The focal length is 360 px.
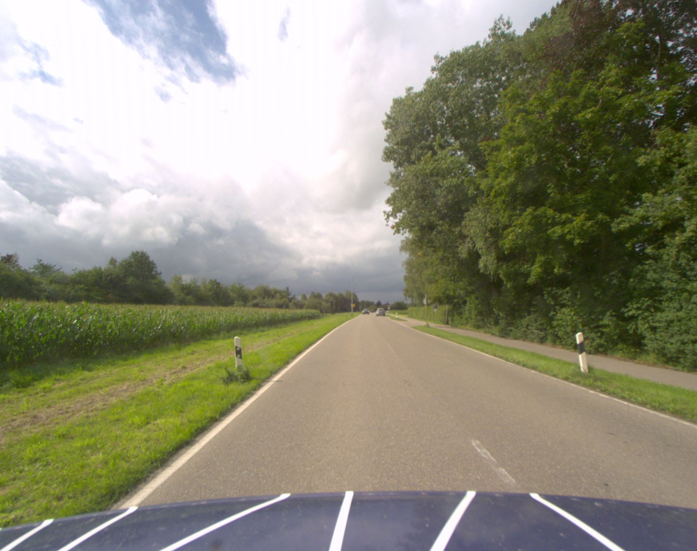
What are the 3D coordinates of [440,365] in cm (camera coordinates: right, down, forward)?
(266, 264, 1023)

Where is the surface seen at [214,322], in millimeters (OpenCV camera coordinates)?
(-8150, 2913, 21797)

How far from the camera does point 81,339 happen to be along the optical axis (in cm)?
1156

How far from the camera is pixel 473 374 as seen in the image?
9.00m

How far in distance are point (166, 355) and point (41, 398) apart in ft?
21.4

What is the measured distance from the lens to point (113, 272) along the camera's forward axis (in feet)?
245

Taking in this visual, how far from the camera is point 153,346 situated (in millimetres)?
15440

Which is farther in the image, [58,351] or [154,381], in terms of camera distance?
[58,351]

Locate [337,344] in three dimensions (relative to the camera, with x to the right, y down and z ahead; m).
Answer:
(-0.50, 3.24, 16.51)

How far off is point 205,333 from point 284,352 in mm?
8917

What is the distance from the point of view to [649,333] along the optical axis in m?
12.0

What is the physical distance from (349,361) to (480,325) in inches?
898

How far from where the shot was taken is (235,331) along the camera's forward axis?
24.1 meters

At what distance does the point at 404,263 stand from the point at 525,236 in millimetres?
58690

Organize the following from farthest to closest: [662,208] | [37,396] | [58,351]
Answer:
1. [662,208]
2. [58,351]
3. [37,396]

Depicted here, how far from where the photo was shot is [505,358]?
11.6m

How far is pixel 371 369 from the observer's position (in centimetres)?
966

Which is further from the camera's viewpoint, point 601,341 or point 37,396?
point 601,341

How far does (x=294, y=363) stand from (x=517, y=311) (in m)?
16.0

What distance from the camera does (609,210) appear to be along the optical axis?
12.9 meters

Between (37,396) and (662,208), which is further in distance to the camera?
(662,208)

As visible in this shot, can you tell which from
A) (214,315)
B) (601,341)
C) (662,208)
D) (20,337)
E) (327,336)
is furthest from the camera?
(214,315)

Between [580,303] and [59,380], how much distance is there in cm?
1782
